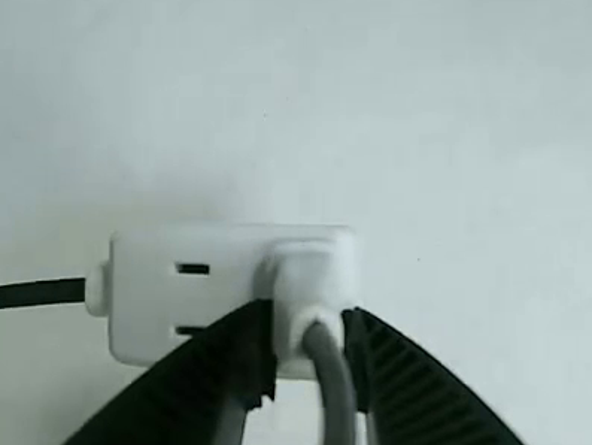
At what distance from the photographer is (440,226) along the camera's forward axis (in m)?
0.227

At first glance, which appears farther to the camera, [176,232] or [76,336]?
[76,336]

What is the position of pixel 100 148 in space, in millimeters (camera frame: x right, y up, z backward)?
(-73, 28, -257)

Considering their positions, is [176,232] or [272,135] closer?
[176,232]

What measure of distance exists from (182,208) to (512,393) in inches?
5.03

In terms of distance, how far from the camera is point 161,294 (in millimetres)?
150

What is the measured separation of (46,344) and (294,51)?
0.137 m

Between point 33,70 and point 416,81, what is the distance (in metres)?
0.150

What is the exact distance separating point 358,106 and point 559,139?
71 millimetres

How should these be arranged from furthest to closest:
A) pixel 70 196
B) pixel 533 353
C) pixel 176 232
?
pixel 70 196
pixel 533 353
pixel 176 232

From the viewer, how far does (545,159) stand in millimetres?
230

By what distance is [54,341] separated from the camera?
0.760 feet

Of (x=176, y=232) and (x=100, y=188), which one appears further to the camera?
(x=100, y=188)

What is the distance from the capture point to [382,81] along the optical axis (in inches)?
9.87

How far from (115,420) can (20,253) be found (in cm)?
17.1

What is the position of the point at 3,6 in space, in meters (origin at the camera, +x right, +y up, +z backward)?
(-0.119, 0.088, -0.283)

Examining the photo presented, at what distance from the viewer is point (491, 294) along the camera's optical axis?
21.7cm

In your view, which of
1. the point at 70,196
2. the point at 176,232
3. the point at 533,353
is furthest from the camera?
the point at 70,196

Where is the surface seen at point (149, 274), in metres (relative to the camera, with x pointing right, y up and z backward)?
(-0.032, -0.011, -0.150)

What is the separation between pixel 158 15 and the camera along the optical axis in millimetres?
269

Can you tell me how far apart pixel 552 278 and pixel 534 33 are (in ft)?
0.295

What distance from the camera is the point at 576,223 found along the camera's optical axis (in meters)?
0.221

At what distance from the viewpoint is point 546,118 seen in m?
0.235
